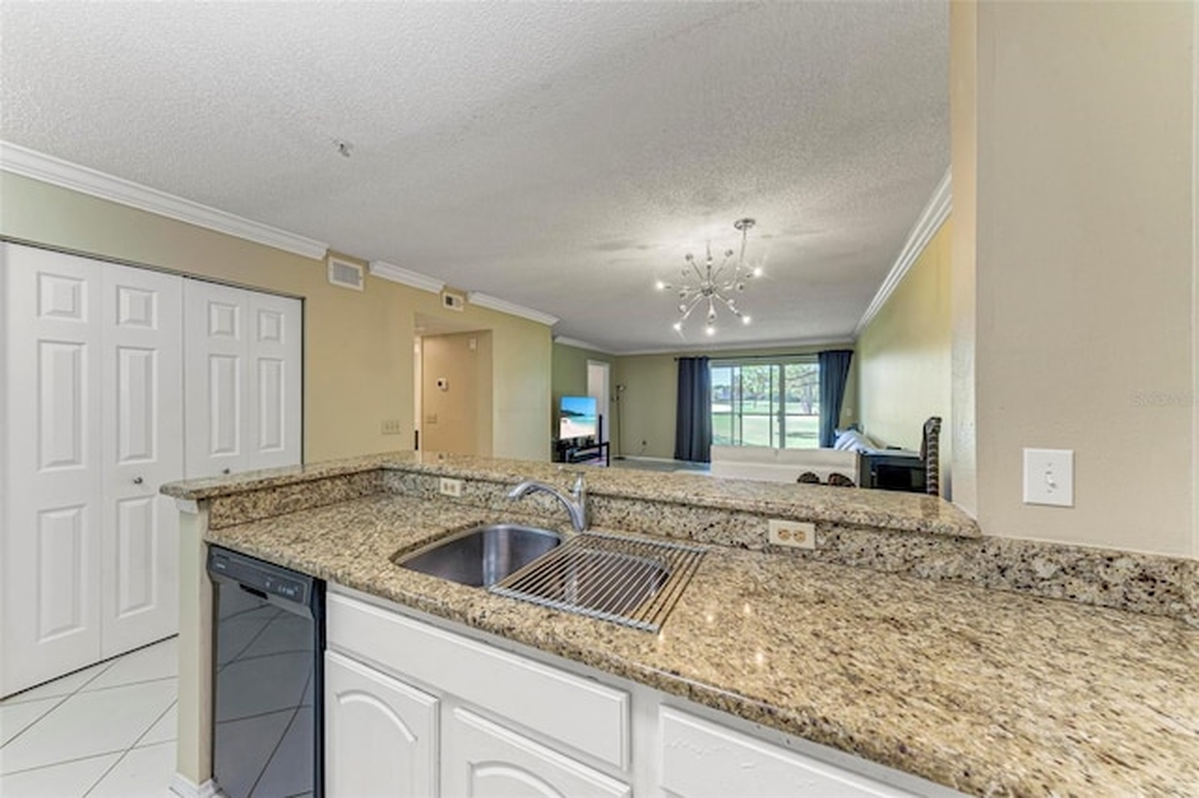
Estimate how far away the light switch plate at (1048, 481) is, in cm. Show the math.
Edge pixels: (1047, 448), (1047, 506)
Actual size ≈ 11.6 cm
Size in the image = 506 − 448 = 58 px
Focal length ≈ 450 px
Distance = focal length × actual size ÷ size in the image = 450 × 11.6 ÷ 58 = 90.0 cm
